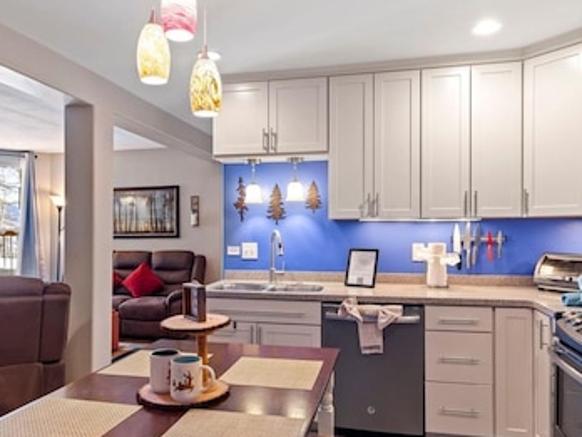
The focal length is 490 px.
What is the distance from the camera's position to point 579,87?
3.05 metres

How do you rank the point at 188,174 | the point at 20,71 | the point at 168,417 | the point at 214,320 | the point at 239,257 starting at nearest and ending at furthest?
1. the point at 168,417
2. the point at 214,320
3. the point at 20,71
4. the point at 239,257
5. the point at 188,174

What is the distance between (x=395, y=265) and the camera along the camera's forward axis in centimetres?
373

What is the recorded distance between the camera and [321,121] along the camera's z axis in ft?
11.7

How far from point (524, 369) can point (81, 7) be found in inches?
124

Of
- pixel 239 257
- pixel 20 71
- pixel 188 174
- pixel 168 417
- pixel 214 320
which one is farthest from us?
pixel 188 174

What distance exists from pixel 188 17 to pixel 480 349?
251 centimetres

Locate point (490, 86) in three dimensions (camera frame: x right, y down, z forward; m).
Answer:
(1.31, -0.87, 3.35)

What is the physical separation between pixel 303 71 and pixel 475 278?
1956 mm

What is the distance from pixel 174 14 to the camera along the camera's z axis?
147cm

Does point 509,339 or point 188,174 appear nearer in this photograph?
point 509,339

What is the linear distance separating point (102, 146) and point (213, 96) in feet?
6.59

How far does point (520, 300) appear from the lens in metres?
2.95

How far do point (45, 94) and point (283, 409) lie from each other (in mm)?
2626

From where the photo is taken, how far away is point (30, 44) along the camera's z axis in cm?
273

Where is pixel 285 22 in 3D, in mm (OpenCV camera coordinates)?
(-42, -1077, 2738)

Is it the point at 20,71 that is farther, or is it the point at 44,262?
the point at 44,262

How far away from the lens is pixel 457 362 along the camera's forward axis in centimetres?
301

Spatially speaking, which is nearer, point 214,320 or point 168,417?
point 168,417

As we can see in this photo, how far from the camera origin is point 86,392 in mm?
1425

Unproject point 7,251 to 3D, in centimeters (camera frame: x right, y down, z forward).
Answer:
(-422, 50, 694)

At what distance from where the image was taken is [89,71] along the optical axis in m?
3.25

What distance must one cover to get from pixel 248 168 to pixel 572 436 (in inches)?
114
